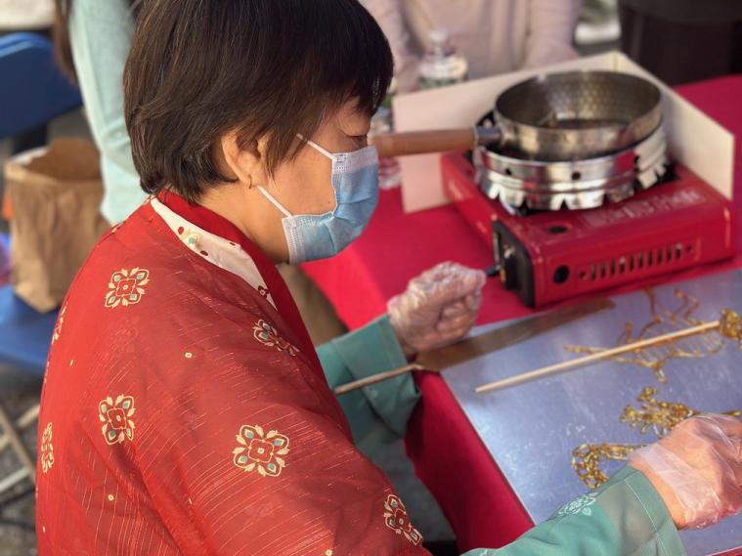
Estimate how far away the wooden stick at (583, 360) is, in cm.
124.1
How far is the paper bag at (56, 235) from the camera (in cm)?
198.9
